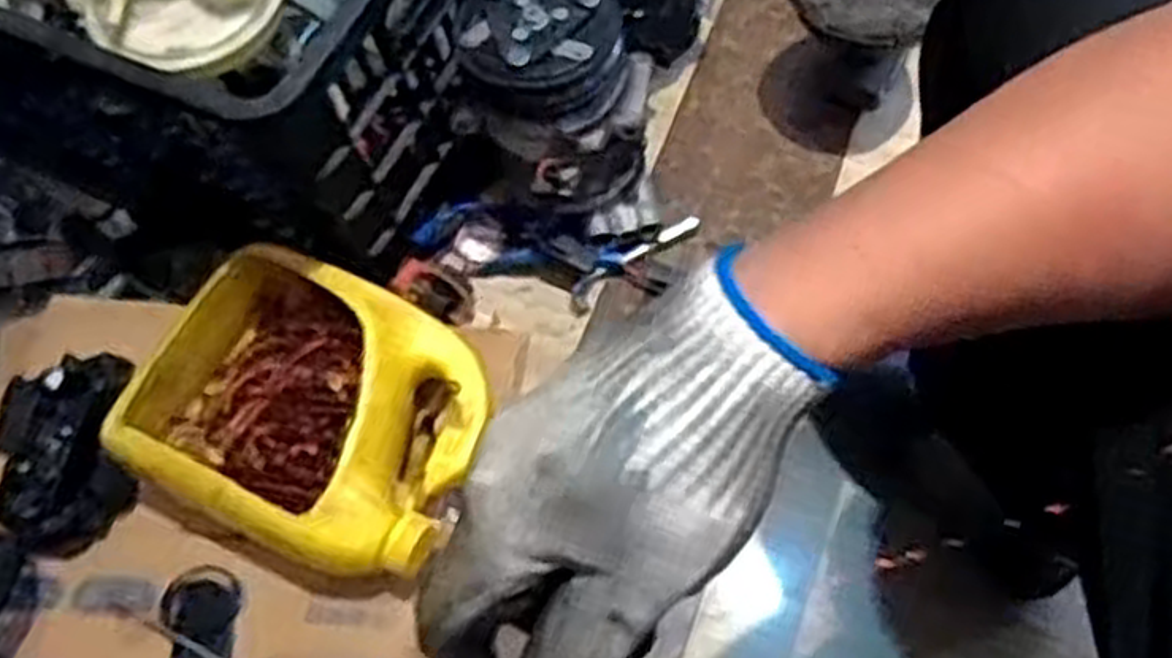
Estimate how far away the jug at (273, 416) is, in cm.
80.1
